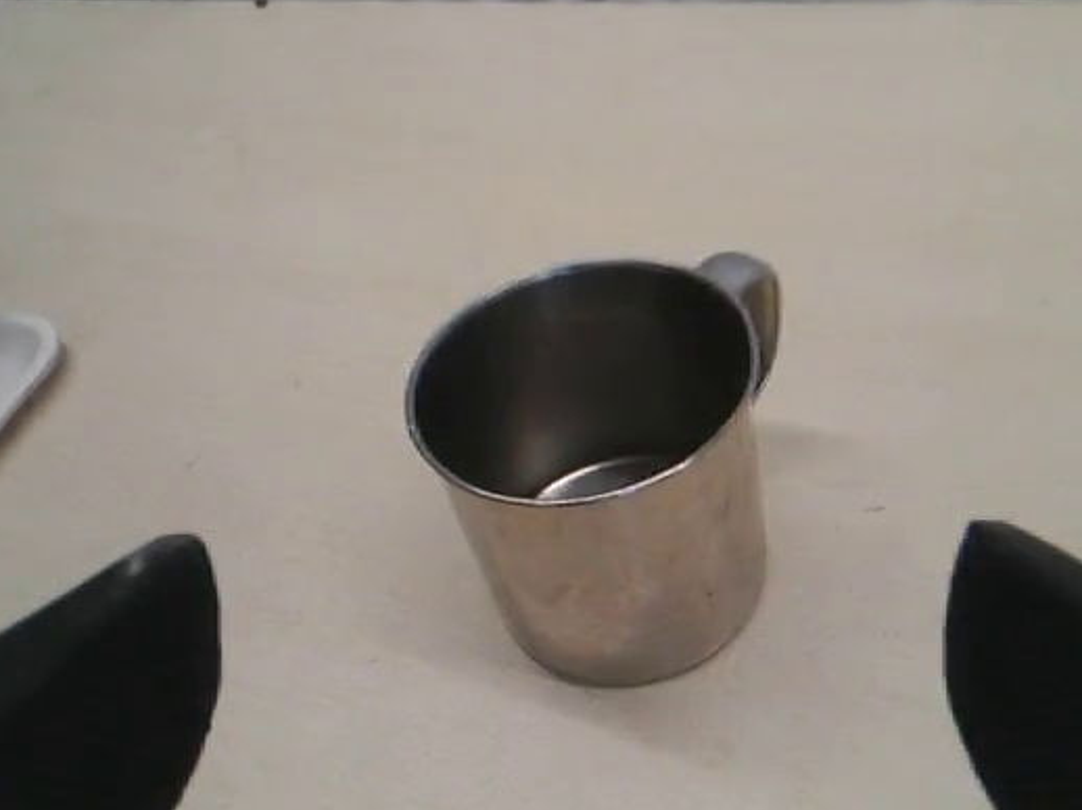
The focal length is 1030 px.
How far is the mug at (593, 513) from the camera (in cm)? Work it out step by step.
Real size ≈ 10.9 cm
Opposite edges: (593, 261), (593, 683)
Size in pixels = 683 − 261 = 422 px
Depth = focal length × real size ÷ size in pixels = 1030 × 10.9 ÷ 422 = 26.6 cm
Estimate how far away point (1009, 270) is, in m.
0.36
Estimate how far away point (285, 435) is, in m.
0.36
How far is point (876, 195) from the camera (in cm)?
40.5
